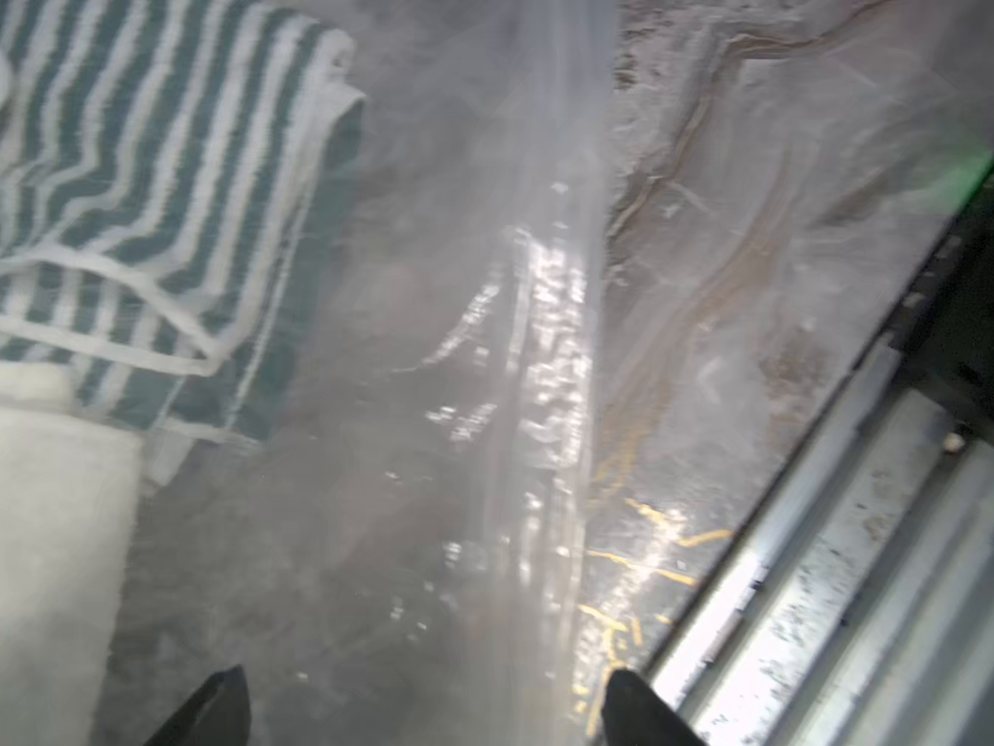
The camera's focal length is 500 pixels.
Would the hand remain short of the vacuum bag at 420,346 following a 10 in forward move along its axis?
No
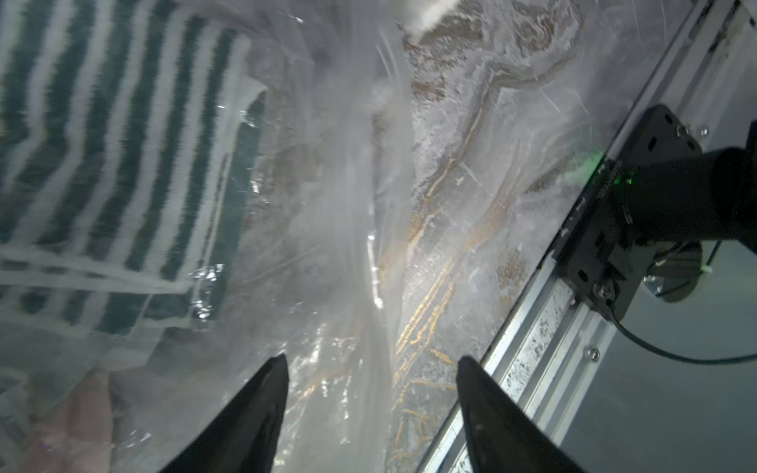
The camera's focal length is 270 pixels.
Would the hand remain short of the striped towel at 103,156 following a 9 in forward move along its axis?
No
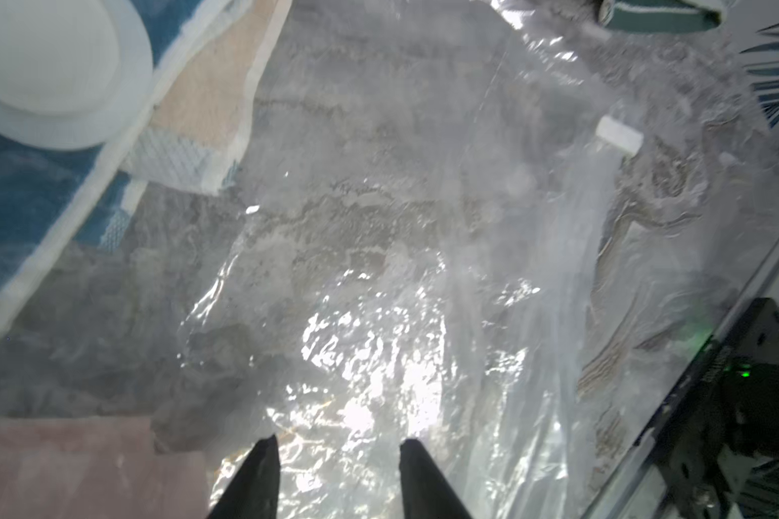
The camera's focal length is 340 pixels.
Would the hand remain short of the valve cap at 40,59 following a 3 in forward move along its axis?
No
